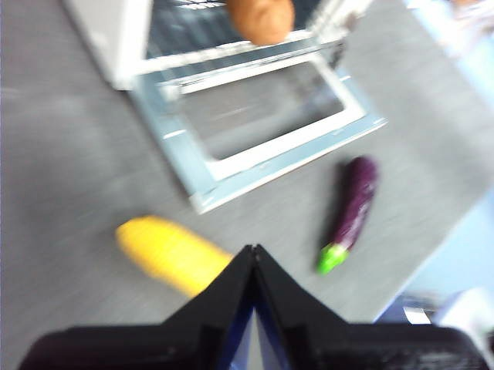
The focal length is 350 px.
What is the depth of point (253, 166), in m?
0.37
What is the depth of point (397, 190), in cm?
50.2
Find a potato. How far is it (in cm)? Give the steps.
Position in the image: (261, 18)
Opposite edges: (233, 22), (293, 22)
Size in the image = 293 − 233 = 60 px
Physical size ≈ 6.3 cm
Depth = focal length × physical size ÷ size in the image = 350 × 6.3 ÷ 60 = 36.8 cm
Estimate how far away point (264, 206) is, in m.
0.40
